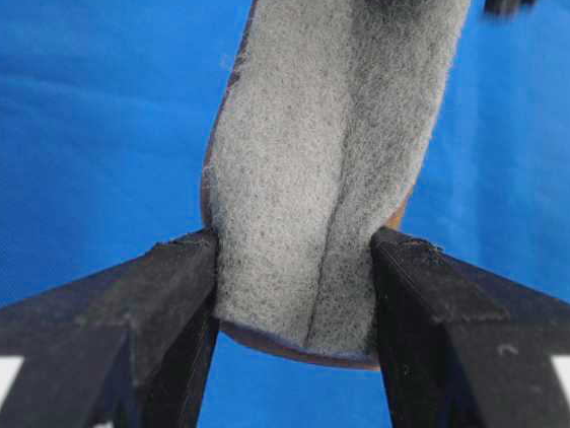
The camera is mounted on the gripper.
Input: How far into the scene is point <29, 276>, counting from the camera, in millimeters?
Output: 288
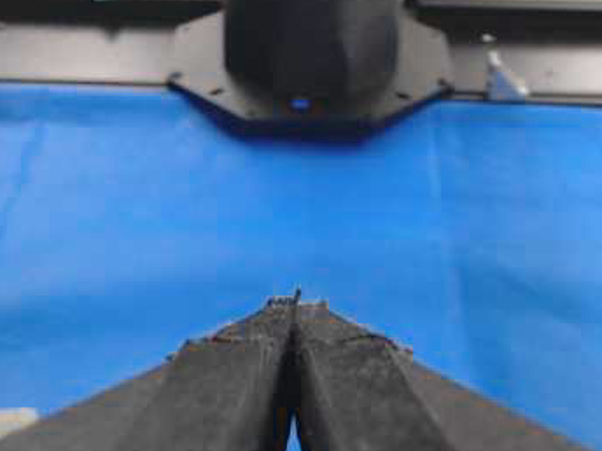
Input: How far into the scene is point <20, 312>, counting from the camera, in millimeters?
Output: 578
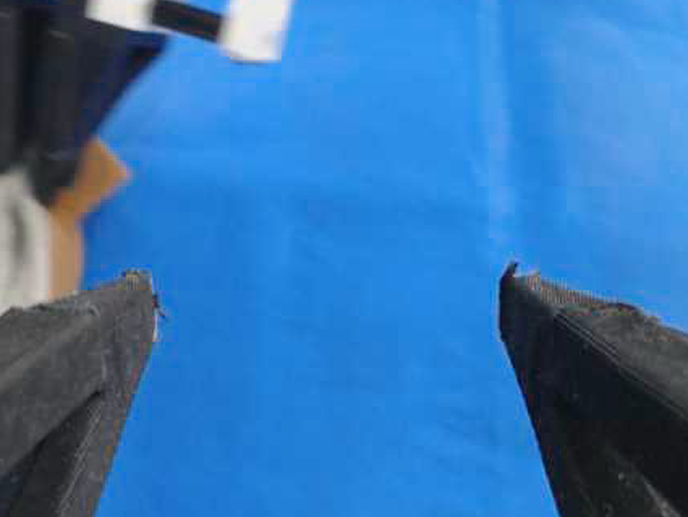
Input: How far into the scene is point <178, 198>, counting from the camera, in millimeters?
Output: 403
